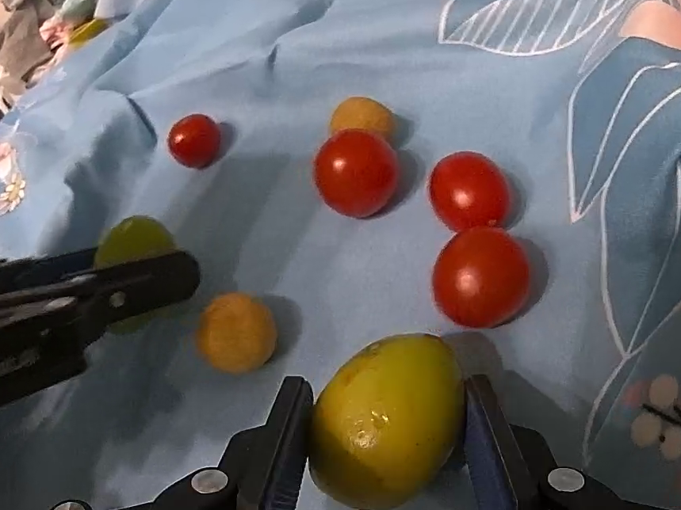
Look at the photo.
Query: Give the depth of the yellow-green fruit near [388, 419] relative to the camera. Report lengths in m.
Result: 0.101 m.
Query: Judging by the image, how wide do you think the yellow-green fruit near [388, 419] is (m)?
Result: 0.032 m.
Query: Find the distance between the red tomato near [480, 268] and the camera. Report lengths in m.
Result: 0.129 m.
